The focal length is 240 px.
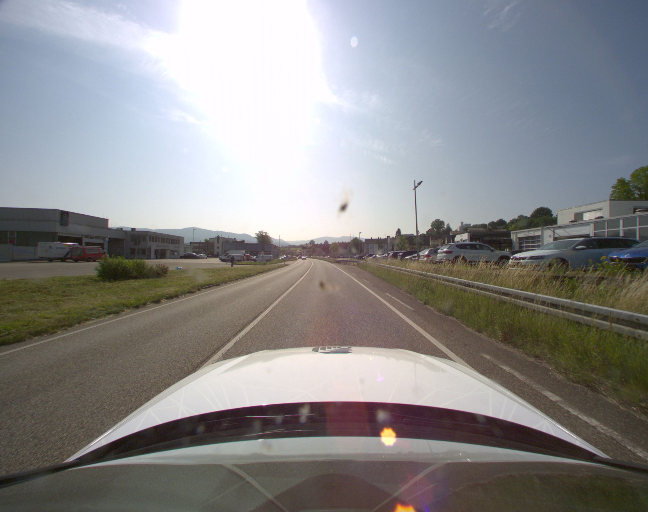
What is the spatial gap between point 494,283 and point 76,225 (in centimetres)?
6390

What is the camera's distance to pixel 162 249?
208ft

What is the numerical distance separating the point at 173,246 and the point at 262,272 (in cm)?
5905

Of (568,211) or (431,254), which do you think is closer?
(431,254)

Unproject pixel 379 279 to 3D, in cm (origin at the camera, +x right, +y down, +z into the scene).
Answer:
(344, 165, 1627)

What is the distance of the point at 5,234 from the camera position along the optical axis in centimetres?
4025

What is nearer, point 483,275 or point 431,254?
point 483,275

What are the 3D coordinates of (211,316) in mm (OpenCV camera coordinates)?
(-3100, 1629, 6441)

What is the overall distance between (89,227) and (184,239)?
26213 mm

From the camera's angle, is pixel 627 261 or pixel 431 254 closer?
pixel 627 261

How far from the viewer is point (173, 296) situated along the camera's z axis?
31.0 ft

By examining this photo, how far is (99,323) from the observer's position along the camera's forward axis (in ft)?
19.7

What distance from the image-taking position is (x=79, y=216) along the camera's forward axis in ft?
148

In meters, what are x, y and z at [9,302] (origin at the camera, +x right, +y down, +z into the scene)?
(-9.31, 1.37, 7.08)

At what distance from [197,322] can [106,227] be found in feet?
209

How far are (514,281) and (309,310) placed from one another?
5.59 meters

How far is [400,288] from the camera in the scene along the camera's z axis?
1102 centimetres

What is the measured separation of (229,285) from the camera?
14098 mm

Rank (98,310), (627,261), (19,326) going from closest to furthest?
(19,326) < (98,310) < (627,261)

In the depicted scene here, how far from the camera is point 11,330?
486 centimetres

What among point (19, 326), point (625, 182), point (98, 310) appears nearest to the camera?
point (19, 326)

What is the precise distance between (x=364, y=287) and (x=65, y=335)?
32.7 feet

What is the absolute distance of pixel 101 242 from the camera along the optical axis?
166 ft
